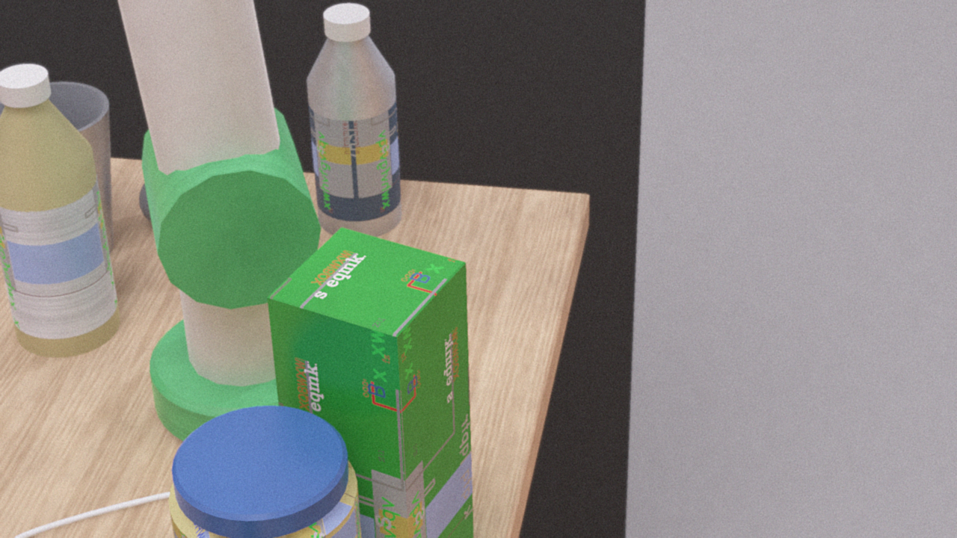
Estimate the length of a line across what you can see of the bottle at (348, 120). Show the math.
True size ≈ 5.8 cm
Endpoints: (310, 124), (396, 117)
Size in the image = √((396 - 310)² + (124 - 117)²) = 86 px
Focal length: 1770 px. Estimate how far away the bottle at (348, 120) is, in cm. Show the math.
Depth = focal length × true size / size in the image = 1770 × 5.8 / 86 = 119.4 cm
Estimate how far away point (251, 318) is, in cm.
101.8
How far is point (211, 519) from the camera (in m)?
0.781
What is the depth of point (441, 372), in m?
0.851
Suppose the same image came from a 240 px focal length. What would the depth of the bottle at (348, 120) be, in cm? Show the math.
Depth = focal length × true size / size in the image = 240 × 5.8 / 86 = 16.2 cm
